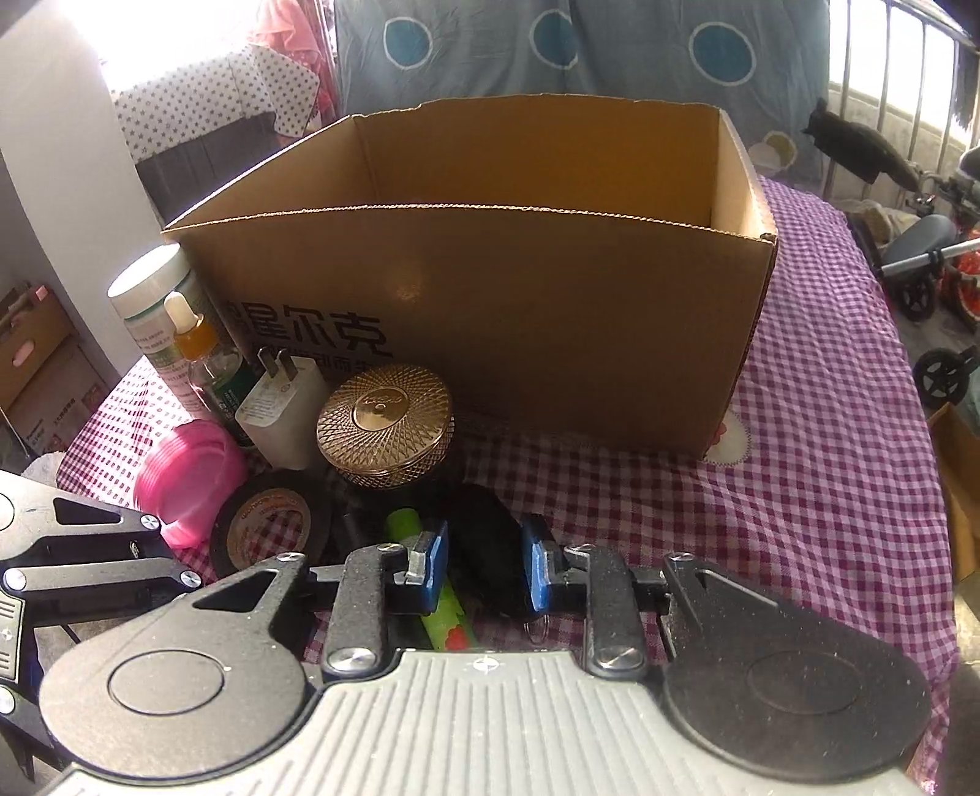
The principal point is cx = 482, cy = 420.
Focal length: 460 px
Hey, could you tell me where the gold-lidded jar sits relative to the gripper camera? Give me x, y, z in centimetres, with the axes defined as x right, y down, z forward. (-3.6, 0.2, 16.4)
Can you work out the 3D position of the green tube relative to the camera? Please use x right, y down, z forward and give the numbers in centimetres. (-1.3, 6.8, 14.0)
